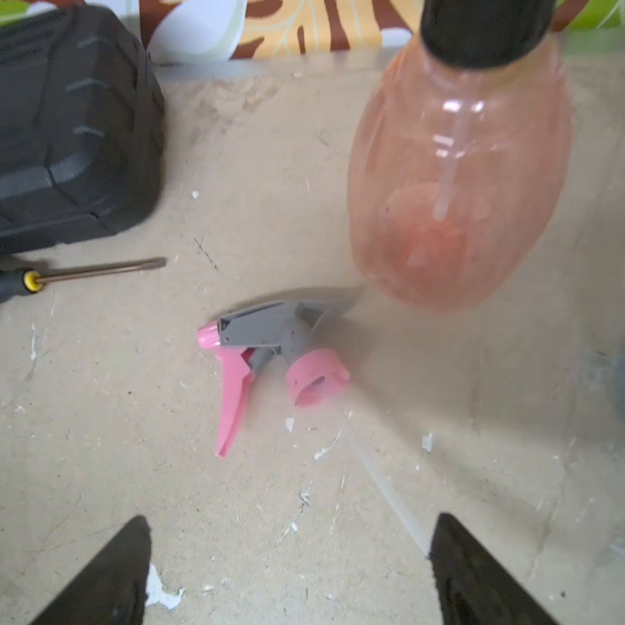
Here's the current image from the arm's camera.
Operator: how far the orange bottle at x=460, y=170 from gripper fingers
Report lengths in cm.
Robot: 11.4 centimetres.
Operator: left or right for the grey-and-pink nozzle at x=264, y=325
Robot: Left.
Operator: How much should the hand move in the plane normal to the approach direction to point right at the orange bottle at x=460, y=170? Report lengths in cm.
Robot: 5.4 centimetres right, 7.7 centimetres up.
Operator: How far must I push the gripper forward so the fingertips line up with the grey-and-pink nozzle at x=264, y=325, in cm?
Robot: 12.2 centimetres.
